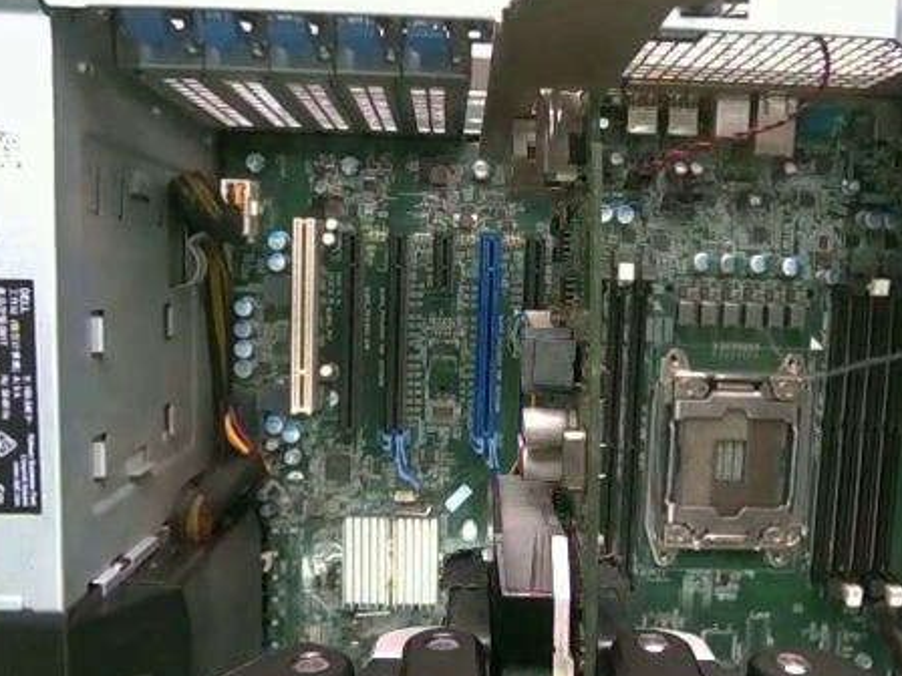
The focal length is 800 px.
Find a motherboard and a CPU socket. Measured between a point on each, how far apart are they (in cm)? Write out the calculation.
Motherboard: at (409, 268), depth ≈ 35.7 cm
CPU socket: at (725, 433), depth ≈ 36.9 cm
Offset in the image plane ≈ 16.4 cm
Depth offset = 36.9 − 35.7 = 1.2 cm
Total distance = √(offset in the image plane² + depth offset²) = √(16.4² + 1.2²) = 16.4 cm
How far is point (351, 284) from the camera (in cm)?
35.5
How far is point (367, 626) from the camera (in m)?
0.369
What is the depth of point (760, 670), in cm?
10.1
